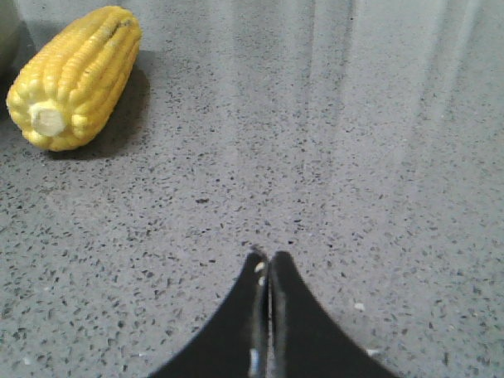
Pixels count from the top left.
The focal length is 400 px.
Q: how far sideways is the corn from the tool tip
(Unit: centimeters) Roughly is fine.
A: 10 left
